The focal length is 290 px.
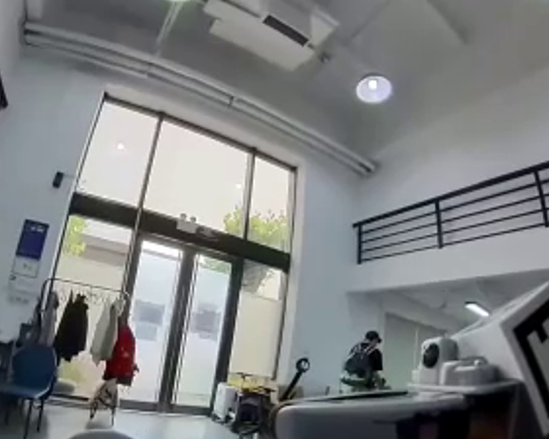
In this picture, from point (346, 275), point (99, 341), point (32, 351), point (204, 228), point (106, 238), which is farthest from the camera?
point (346, 275)

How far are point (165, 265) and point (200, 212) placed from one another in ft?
3.294

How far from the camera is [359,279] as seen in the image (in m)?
5.414

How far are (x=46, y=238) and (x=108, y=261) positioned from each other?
858 mm

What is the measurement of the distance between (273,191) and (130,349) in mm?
3649

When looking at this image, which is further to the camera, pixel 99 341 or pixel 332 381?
pixel 332 381

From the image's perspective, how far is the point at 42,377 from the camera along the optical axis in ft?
5.883

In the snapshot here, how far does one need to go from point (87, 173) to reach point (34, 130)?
0.918m

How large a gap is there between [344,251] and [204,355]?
316.9 cm

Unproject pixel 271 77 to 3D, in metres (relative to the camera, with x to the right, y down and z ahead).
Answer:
(0.035, -2.510, 5.386)

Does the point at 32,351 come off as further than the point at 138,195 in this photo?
No

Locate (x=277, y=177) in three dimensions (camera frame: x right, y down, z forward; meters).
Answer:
(0.060, -0.761, 5.630)

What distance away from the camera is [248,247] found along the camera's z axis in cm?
475.1

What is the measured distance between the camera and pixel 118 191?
3744mm

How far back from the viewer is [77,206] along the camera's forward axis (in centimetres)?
329.9

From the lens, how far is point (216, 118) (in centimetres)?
484.4

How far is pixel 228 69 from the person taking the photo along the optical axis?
4.904 meters

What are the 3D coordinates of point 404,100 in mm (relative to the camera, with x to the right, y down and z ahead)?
(2437, -2222, 5699)

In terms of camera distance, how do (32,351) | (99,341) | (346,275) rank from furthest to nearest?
(346,275) → (99,341) → (32,351)

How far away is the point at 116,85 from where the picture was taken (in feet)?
13.203

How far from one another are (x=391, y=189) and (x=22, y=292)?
19.770 ft

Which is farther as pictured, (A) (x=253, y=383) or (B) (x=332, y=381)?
(B) (x=332, y=381)

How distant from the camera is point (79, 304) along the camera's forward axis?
2.650 metres
